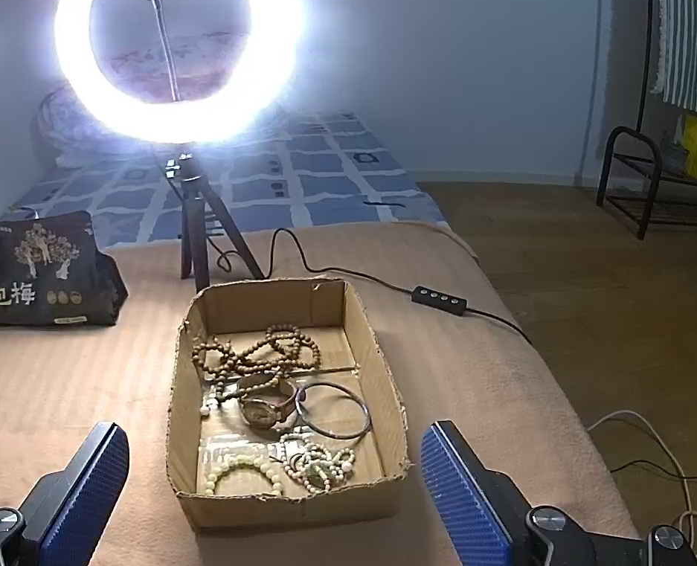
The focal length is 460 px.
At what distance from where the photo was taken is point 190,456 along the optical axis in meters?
0.335

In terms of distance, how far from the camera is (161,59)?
103.3cm

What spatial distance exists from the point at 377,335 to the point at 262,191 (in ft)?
1.724

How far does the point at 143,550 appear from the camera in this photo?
27.6 centimetres

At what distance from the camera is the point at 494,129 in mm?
1832

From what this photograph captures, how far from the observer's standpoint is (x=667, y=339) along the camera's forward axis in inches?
41.35

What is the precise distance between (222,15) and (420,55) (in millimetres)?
760

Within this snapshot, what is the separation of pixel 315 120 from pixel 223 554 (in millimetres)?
1440

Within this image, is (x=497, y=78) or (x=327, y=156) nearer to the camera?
(x=327, y=156)

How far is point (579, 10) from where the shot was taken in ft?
5.099

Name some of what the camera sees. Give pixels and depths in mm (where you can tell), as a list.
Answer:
- tripod (203, 247): 506 mm
- shallow cardboard box (184, 366): 387 mm
- watch (264, 410): 376 mm
- metal bangle (333, 410)

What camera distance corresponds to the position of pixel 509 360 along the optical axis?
1.585 ft

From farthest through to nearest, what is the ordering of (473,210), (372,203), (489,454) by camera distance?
(473,210), (372,203), (489,454)

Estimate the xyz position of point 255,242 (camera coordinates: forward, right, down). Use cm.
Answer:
(69.3, -14.2, -6.2)

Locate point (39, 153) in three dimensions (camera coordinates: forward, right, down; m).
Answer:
(1.070, -0.875, -0.395)

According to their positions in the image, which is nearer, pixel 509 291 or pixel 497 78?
pixel 509 291

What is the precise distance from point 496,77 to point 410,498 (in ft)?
5.904

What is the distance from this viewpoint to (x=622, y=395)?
889 mm
